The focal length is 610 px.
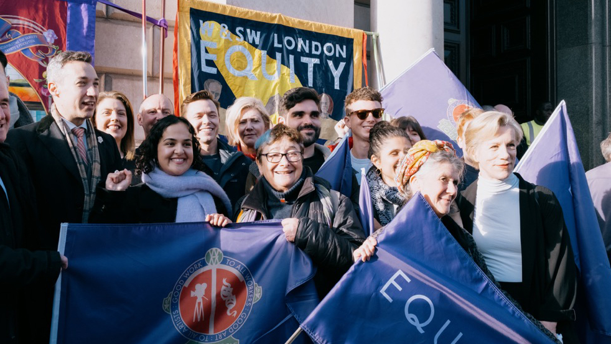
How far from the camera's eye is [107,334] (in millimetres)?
2809

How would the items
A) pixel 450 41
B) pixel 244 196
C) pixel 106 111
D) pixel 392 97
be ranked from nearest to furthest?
1. pixel 244 196
2. pixel 106 111
3. pixel 392 97
4. pixel 450 41

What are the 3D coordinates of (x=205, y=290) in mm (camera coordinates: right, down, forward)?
(-491, 577, 2950)

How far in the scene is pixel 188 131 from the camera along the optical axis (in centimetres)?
332

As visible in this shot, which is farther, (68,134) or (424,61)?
(424,61)

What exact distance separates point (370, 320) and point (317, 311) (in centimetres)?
25

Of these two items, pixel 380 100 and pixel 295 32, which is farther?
pixel 295 32

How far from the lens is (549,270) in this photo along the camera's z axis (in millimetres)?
3071

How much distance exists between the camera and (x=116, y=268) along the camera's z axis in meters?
2.87

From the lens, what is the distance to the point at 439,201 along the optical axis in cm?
290

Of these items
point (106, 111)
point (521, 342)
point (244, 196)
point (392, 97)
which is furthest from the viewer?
point (392, 97)

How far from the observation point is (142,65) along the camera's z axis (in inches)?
225

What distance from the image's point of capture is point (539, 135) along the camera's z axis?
3.77 meters

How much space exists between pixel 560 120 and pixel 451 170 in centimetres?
125

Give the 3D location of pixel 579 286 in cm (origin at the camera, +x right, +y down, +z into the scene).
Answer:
(151, 63, 339)

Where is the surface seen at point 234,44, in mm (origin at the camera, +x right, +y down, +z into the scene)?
(-665, -1188, 5645)

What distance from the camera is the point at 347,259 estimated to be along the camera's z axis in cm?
289

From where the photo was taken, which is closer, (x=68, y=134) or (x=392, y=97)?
(x=68, y=134)

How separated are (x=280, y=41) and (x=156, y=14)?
1196 millimetres

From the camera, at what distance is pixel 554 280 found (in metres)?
3.06

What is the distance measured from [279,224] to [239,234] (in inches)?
8.1

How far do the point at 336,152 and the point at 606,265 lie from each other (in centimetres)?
163

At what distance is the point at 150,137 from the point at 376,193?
4.24 ft
